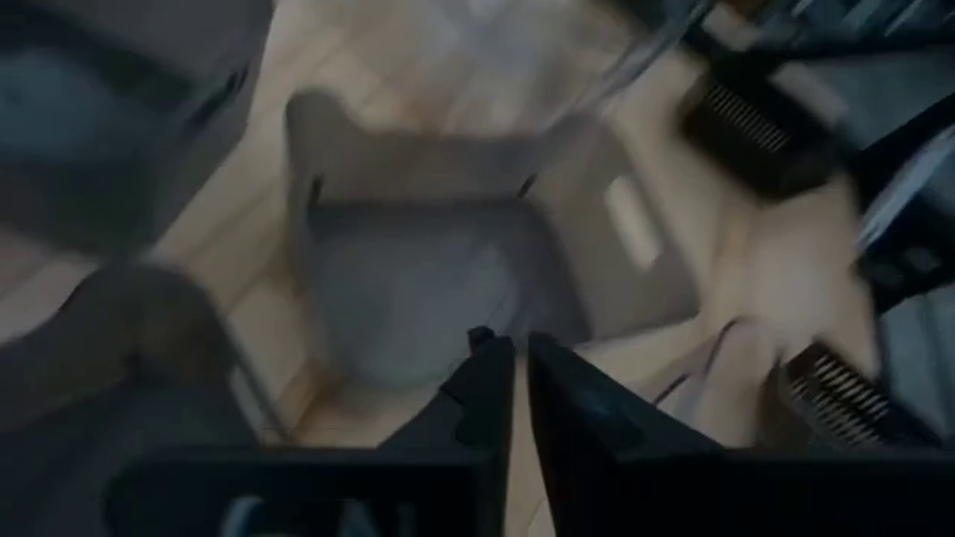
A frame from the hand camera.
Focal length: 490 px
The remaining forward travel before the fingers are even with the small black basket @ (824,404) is 20 cm.
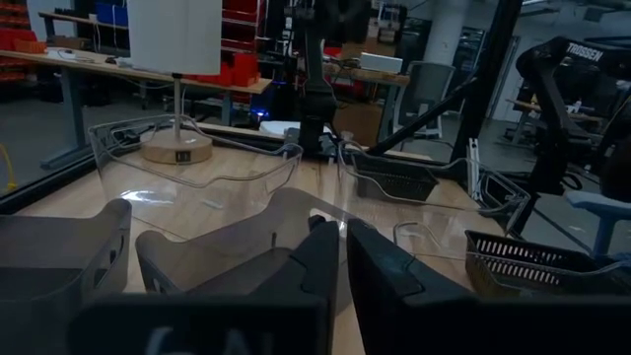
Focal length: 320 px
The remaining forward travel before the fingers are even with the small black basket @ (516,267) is 25 cm.
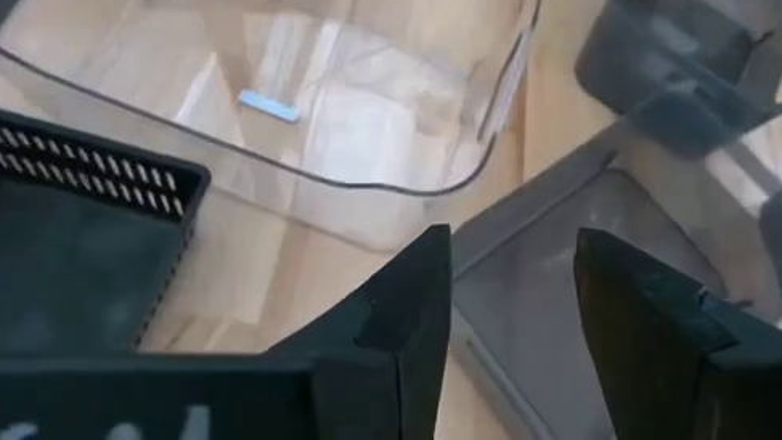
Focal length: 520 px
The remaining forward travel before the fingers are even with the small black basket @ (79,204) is 15 cm.
